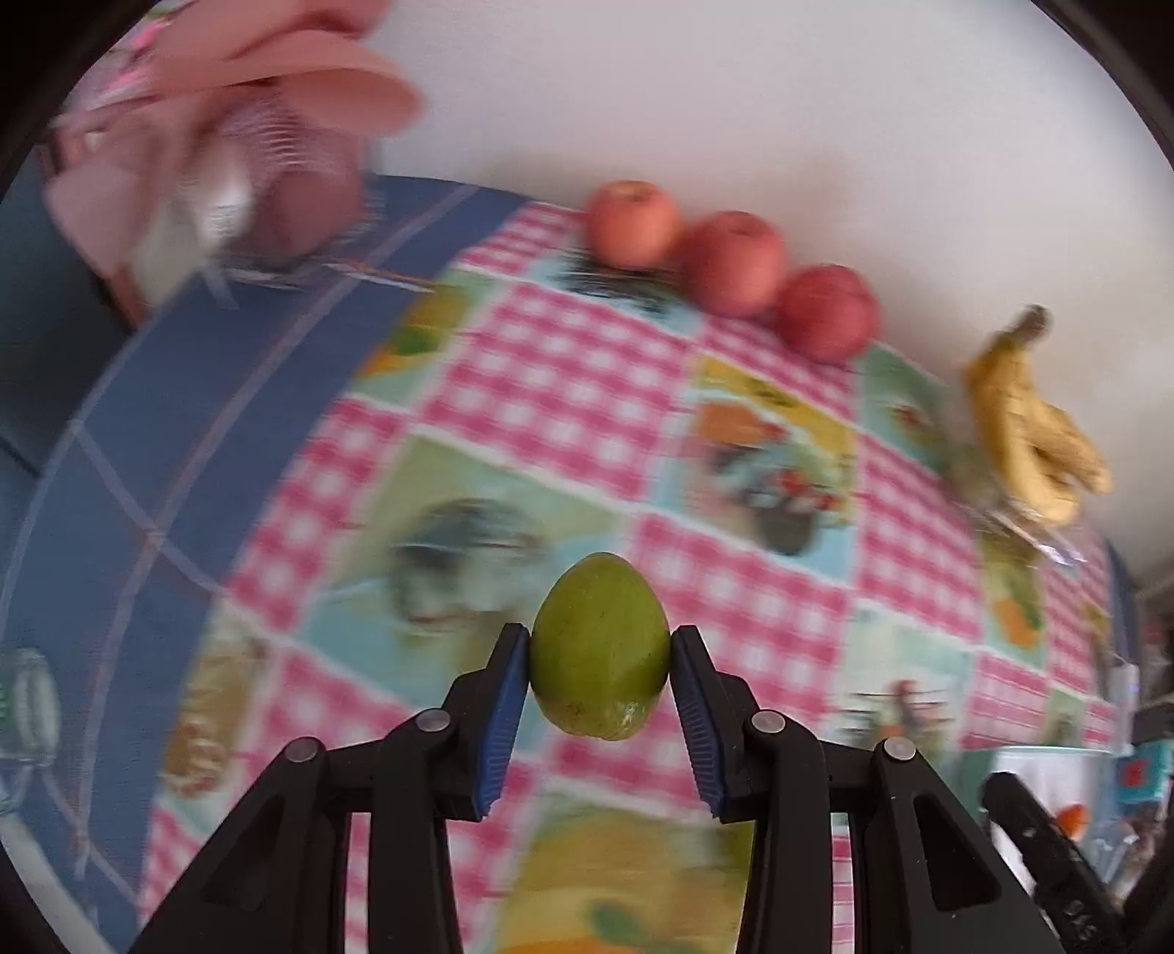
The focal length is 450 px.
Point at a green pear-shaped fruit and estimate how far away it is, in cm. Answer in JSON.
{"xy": [601, 627], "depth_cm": 10.5}
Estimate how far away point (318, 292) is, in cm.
24.3
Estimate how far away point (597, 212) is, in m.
0.25
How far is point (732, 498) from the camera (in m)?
0.22
